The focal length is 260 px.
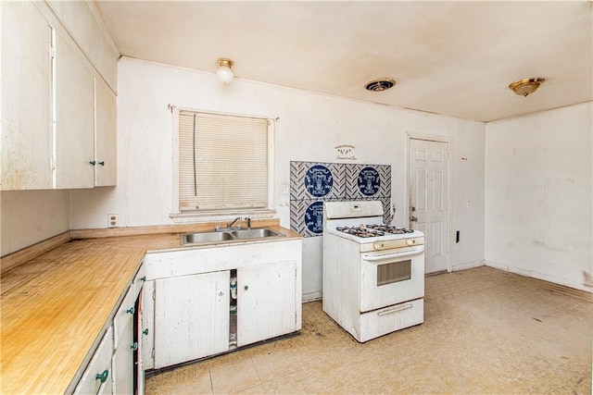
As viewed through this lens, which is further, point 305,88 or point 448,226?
point 448,226

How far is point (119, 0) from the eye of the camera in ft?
5.27

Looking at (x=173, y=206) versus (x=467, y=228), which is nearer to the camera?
(x=173, y=206)

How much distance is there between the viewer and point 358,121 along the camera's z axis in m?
3.38

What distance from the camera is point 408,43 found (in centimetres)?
205

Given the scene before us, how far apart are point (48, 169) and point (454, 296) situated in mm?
3909

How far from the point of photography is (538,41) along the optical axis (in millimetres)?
1984

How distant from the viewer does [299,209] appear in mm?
3029

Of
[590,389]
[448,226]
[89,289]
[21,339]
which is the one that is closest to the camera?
[21,339]

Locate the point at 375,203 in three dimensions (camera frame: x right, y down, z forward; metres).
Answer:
(0.99, 0.08, 3.25)

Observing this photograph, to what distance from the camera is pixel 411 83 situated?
283 centimetres

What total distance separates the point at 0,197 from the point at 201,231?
4.38 ft

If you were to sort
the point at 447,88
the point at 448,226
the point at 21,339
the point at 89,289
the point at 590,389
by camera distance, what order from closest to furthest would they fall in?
1. the point at 21,339
2. the point at 89,289
3. the point at 590,389
4. the point at 447,88
5. the point at 448,226

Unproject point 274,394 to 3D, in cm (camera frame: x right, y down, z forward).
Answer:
(-14, 131, 172)

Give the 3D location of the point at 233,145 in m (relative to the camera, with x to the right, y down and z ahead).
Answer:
(-0.65, -0.54, 2.69)

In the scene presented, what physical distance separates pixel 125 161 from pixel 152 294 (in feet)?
4.01

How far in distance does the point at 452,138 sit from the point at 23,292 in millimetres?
4914

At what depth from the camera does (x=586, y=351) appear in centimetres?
212

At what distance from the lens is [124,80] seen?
2.29 meters

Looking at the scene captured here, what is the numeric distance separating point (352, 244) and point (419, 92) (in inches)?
81.1

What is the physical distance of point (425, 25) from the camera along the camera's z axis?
1.81m

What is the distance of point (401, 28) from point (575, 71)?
2034mm

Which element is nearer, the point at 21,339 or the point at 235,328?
the point at 21,339
